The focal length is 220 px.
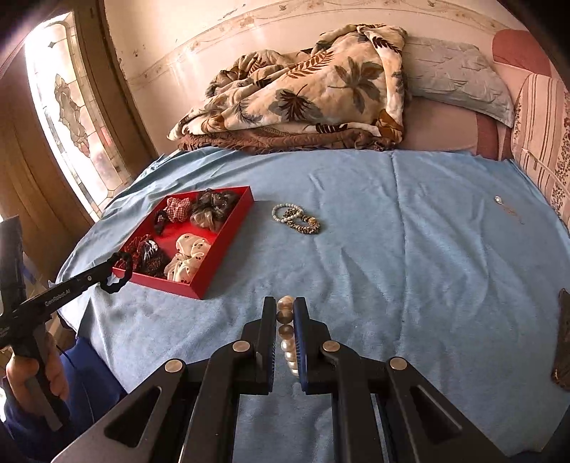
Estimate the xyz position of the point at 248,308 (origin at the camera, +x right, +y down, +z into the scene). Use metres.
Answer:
(-0.040, 0.078, 0.262)

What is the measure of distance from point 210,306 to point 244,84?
29.54 inches

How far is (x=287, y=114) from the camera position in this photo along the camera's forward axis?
515mm

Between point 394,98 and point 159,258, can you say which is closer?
point 159,258

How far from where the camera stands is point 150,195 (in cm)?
55.9

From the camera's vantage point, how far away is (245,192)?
1.324 feet

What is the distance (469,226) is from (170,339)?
1.587 ft

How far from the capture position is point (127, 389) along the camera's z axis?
195 mm

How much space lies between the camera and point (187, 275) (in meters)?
0.279

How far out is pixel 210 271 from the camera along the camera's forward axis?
1.003 ft

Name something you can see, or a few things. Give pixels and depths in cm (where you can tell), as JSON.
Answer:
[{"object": "red tray", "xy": [209, 268], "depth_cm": 30.3}, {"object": "white pearl bracelet", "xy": [287, 335]}, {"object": "hair tie", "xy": [119, 272]}]

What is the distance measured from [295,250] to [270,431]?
242 millimetres

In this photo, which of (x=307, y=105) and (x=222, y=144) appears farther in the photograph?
(x=222, y=144)

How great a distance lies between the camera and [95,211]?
868 millimetres

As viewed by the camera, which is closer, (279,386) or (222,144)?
(279,386)

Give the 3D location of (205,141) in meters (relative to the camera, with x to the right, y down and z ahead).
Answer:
(-0.296, -0.407, 0.747)

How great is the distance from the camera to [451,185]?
1.118 feet

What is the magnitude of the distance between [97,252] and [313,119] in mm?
703
